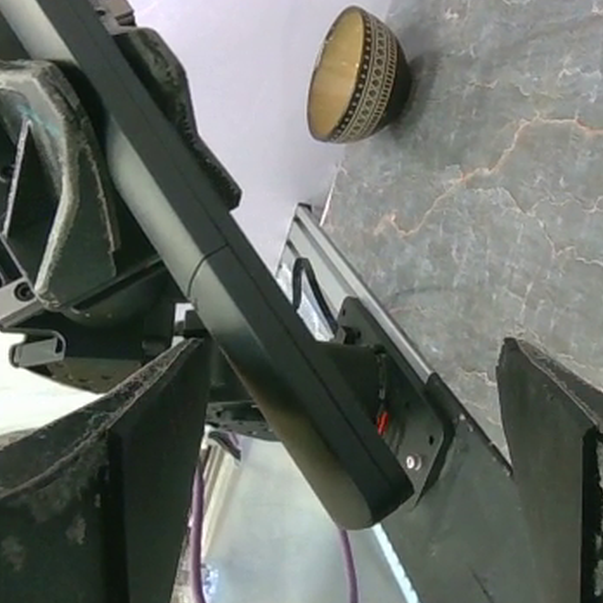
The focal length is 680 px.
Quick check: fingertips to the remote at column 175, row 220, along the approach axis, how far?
0.5 cm.

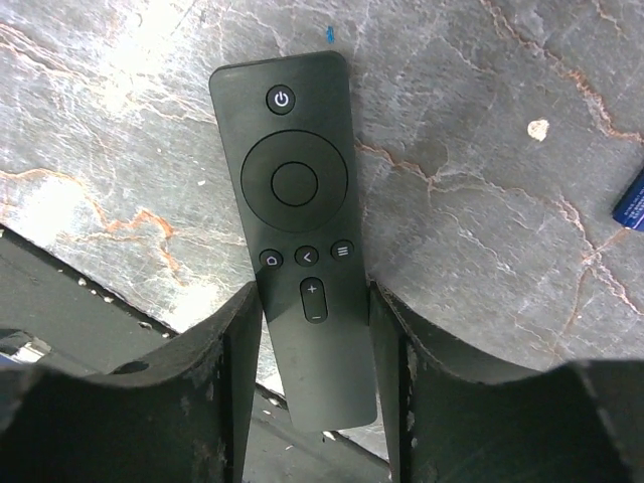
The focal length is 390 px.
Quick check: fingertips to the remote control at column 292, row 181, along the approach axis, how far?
0.9 cm.

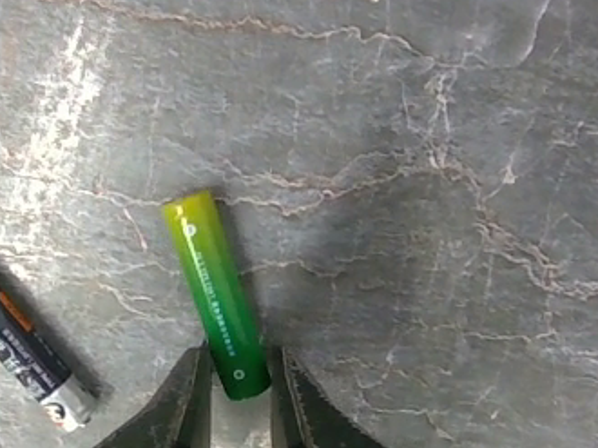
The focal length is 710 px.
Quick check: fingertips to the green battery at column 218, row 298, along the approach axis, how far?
0.7 cm.

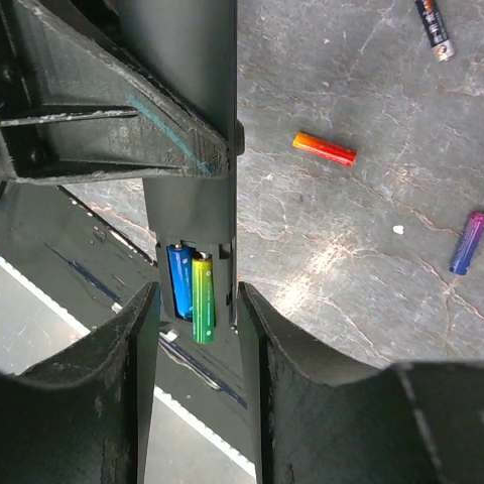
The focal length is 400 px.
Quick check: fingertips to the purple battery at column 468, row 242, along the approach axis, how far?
7.9 cm.

